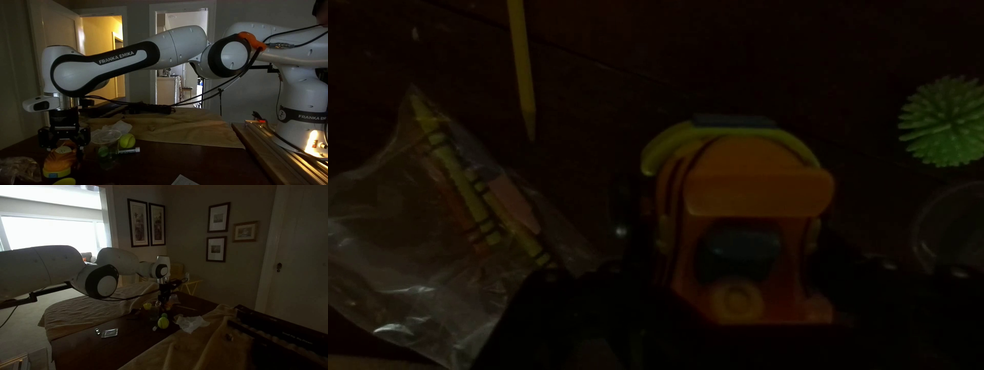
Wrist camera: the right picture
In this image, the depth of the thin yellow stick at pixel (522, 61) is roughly 18.2 cm.
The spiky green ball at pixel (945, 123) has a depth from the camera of 16.4 cm.
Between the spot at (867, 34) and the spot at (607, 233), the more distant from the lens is the spot at (607, 233).
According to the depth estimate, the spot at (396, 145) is 19.0 cm from the camera.
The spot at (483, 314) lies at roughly 18.5 cm from the camera.
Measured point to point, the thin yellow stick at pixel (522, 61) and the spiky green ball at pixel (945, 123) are 19.5 cm apart.
